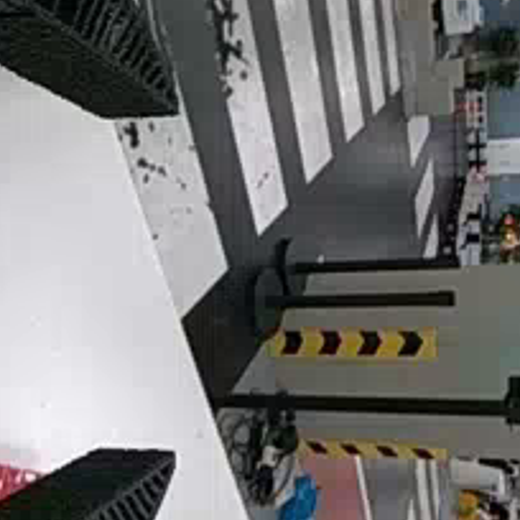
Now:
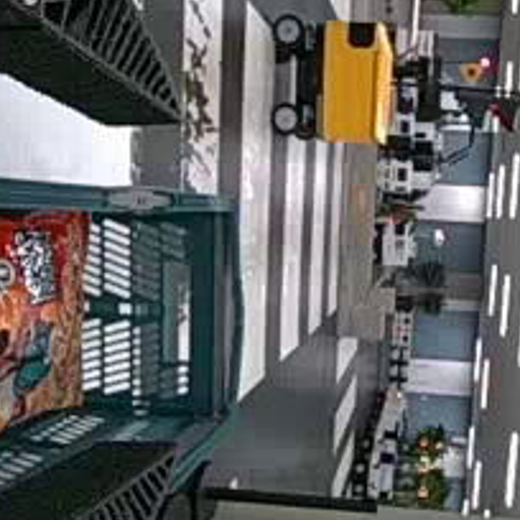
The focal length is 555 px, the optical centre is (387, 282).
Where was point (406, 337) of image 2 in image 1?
[481, 118]
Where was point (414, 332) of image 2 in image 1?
[488, 111]
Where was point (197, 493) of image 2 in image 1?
[284, 268]
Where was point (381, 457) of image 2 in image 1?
[466, 238]
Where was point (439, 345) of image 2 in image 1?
[517, 122]
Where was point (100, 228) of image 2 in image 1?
out of view
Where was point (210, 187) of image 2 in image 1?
out of view
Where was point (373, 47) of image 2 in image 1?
out of view
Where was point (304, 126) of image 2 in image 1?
out of view
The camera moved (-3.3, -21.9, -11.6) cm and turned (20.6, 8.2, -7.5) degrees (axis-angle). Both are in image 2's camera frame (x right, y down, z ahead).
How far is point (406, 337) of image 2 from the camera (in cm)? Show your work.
Match in image 1: (481, 118)
Lens distortion: small
With the camera's turn undone = (481, 118) rotated by (-20.6, -8.2, 7.5) degrees = (405, 331)
Disparity in y = 331 - 337 = -6 px, too small to triangulate
Depth ≈ 1364.3 cm
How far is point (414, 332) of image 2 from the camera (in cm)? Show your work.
Match in image 1: (488, 111)
Lens distortion: small
With the camera's turn undone = (488, 111) rotated by (-20.6, -8.2, 7.5) degrees = (412, 325)
Disparity in y = 325 - 332 = -7 px, too small to triangulate
Depth ≈ 1371.2 cm
